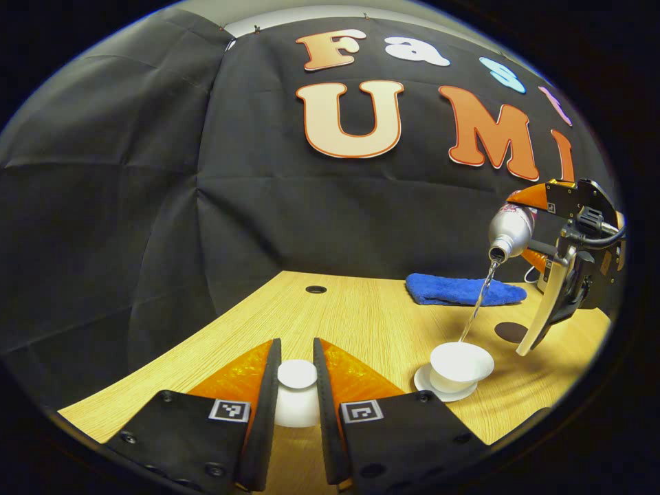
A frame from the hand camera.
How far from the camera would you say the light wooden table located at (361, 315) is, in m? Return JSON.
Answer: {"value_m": 0.453}
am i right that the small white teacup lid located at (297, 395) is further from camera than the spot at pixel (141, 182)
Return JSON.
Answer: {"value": false}
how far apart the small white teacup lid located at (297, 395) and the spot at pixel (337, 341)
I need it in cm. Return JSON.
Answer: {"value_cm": 27.8}
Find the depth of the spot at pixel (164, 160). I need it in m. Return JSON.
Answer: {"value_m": 0.415}
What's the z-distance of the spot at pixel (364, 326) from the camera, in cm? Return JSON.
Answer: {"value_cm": 40.4}
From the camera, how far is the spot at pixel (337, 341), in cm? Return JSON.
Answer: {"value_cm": 34.4}
